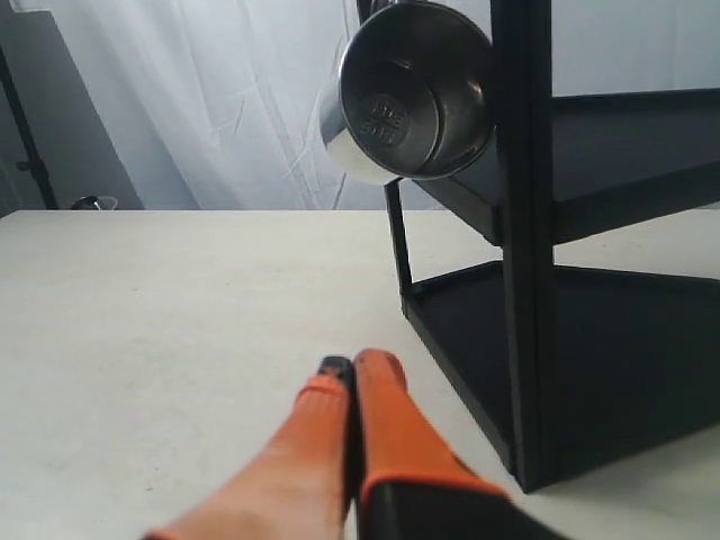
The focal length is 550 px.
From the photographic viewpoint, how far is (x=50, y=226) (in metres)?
0.956

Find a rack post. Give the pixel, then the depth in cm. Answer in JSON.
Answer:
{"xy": [523, 225], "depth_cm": 25.7}

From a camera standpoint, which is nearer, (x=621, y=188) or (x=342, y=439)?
(x=342, y=439)

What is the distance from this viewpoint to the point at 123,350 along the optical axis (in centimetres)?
55.1

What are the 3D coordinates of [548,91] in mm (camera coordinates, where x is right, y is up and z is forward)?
(79, 65, 233)

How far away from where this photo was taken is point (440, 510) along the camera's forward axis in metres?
0.064

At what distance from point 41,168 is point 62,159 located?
0.158ft

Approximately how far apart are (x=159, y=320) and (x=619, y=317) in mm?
447

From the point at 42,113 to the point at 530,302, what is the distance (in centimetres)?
102.6

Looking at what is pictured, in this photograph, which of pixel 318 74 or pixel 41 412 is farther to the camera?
pixel 318 74

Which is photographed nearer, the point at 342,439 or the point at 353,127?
the point at 342,439

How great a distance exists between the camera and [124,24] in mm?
843

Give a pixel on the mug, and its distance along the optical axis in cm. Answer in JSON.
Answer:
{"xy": [405, 90], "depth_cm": 29.4}

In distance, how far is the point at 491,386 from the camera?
0.397m

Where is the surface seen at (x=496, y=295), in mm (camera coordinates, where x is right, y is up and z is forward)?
(125, -43, 502)

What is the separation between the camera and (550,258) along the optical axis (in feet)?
0.866

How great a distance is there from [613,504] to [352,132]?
25.2 cm

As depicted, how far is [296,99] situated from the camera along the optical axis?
810mm

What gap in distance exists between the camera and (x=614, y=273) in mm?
495
